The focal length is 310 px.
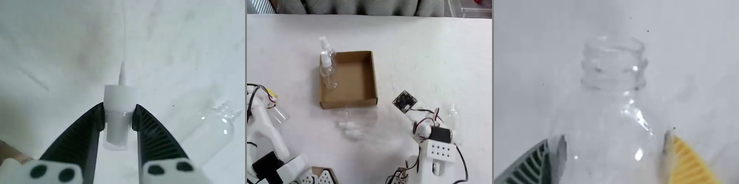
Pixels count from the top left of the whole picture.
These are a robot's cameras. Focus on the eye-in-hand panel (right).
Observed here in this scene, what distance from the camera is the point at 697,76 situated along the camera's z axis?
0.18 metres

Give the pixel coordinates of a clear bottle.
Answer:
(610, 138)

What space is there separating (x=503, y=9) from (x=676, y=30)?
0.10 m

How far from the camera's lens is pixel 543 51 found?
0.17 metres

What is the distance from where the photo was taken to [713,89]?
0.606ft

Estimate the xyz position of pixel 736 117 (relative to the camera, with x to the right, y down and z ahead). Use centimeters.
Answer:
(7.2, 1.6, 18.9)

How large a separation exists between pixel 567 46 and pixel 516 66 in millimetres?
30

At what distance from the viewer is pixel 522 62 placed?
0.17 m

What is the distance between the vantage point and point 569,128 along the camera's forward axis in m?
0.16

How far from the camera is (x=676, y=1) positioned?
175 mm

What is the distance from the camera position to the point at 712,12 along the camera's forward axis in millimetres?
179

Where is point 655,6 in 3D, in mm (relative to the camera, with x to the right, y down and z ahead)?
(22, -48, 174)

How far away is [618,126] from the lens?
159 mm

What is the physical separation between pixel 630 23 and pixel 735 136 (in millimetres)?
93

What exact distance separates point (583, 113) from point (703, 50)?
79 mm
